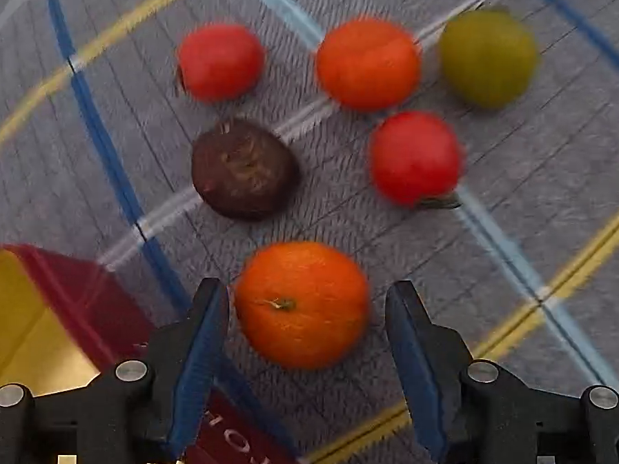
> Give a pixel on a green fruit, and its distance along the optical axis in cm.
(488,56), 12.7 centimeters
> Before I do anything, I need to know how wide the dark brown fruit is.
3.9 centimeters.
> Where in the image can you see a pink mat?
No pink mat in view.
